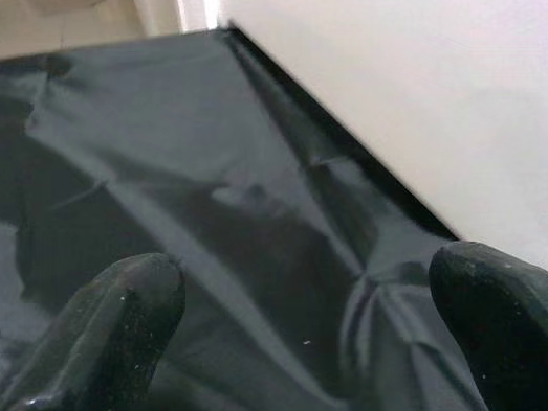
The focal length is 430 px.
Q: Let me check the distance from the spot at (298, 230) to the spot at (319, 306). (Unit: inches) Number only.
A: 2.1
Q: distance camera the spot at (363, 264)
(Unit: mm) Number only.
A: 229
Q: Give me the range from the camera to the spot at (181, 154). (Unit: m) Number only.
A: 0.313
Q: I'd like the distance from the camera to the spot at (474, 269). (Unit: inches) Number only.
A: 3.3
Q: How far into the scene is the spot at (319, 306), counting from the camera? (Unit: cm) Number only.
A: 20.9
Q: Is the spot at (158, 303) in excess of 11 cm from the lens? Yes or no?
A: No.
